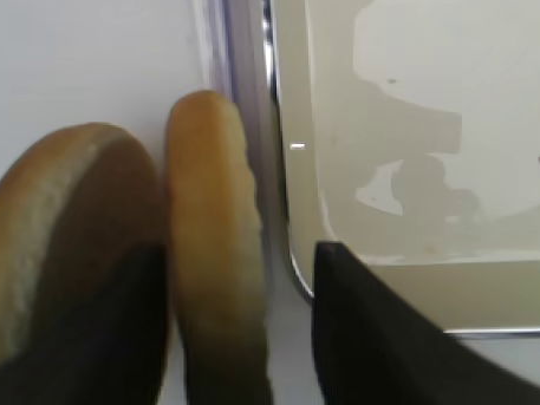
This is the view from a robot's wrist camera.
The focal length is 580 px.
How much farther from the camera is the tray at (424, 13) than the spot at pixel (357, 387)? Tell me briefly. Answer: By about 2.7 inches.
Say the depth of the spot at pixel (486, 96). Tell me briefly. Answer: It's 6.6 inches away.
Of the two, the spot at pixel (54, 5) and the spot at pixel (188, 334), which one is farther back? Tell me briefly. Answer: The spot at pixel (54, 5), it's more distant.
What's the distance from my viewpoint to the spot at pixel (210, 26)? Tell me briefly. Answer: That's 6.5 inches.
